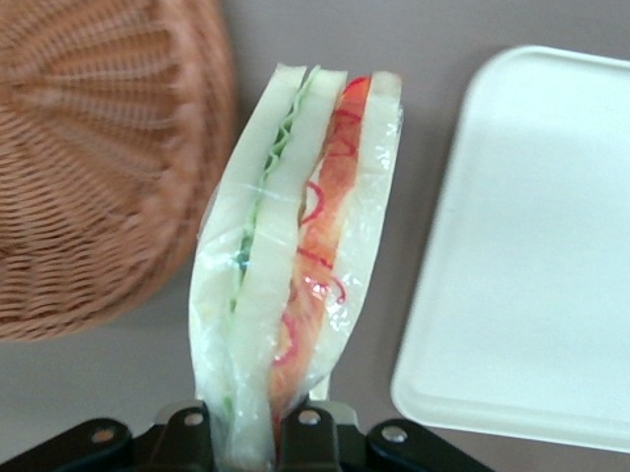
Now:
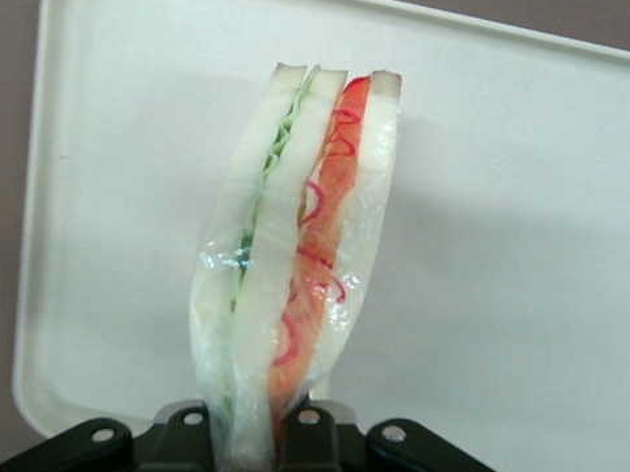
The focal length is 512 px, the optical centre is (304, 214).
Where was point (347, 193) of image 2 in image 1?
moved
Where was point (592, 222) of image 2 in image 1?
out of view
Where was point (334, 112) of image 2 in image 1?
moved
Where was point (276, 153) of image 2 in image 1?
moved
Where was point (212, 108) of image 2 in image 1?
[581, 166]
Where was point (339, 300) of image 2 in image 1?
moved
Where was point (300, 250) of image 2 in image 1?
moved
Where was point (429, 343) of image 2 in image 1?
out of view
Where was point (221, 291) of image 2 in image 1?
moved
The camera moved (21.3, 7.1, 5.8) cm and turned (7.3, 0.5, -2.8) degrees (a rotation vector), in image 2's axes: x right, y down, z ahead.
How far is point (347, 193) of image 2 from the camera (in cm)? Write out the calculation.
Same point in image 1: it moved, so can't triangulate
Estimated depth: about 13.6 cm
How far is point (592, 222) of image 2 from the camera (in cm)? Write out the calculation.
Same point in image 1: out of view, so can't triangulate
Estimated depth: about 26.1 cm
